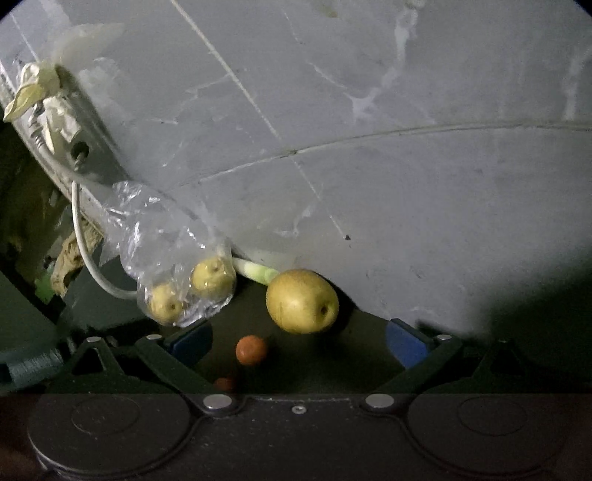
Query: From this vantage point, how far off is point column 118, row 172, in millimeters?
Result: I'd estimate 510 mm.
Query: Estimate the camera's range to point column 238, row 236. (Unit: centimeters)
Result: Estimated at 28.5 cm.
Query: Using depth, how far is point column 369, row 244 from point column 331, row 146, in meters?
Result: Around 0.057 m.
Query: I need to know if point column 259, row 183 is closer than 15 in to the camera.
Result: yep
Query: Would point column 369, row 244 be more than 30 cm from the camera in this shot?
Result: nope
